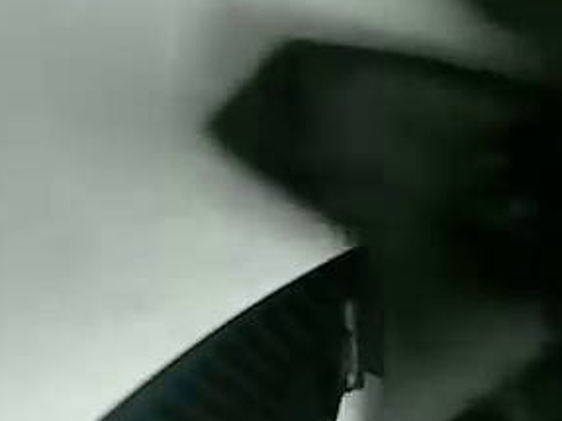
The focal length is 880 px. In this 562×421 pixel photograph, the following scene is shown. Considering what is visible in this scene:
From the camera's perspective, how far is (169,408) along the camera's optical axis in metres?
0.102

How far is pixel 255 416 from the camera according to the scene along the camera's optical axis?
0.102 metres

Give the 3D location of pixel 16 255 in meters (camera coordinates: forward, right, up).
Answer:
(0.143, -0.039, -0.006)

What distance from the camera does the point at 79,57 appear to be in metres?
0.131

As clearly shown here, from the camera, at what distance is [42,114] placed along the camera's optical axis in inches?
5.30

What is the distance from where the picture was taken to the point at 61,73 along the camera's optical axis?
13.2 centimetres

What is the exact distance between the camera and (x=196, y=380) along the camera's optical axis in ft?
0.348

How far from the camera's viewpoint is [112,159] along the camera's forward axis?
0.137 metres

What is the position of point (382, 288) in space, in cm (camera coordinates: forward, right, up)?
(13.8, 1.6, -1.2)

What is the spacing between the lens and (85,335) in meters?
0.147

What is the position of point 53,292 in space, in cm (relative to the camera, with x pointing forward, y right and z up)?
(14.5, -3.4, -1.2)

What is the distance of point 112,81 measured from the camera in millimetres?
132
